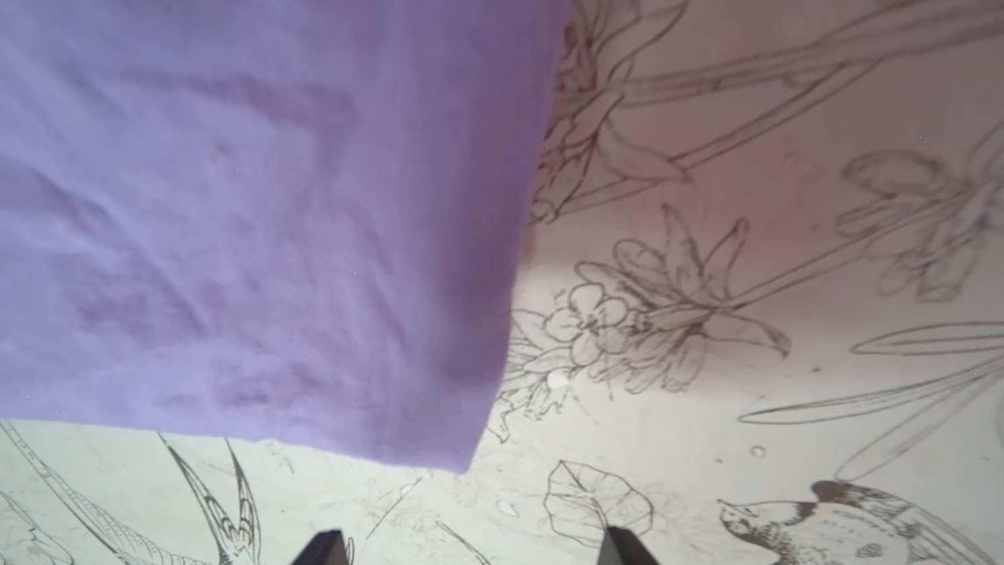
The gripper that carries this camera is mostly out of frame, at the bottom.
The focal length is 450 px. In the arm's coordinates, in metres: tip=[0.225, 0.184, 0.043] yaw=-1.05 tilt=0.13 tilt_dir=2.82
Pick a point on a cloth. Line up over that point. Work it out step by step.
Cloth: pixel (190, 126)
Where the gripper would land: (488, 422)
Offset right in the picture ≈ -0.054 m
Offset up in the picture ≈ 0.075 m
Picture right, in the arm's axes = (cos(yaw), sin(yaw)) = (cos(-1.05), sin(-1.05)) = (0.498, -0.867)
Picture up, in the arm's axes = (-sin(yaw), cos(yaw)) = (0.867, 0.498)
Move = offset right * picture right + offset up * picture up = -0.054 * (0.498, -0.867) + 0.075 * (0.867, 0.498) = (0.038, 0.084) m
Goal = tip + move = (0.225, 0.184) + (0.038, 0.084) = (0.263, 0.268) m
Distance to move = sqrt(0.038^2 + 0.084^2) = 0.092 m
Lined up before moving (within 0.02 m)? 0.092 >= 0.02, so no
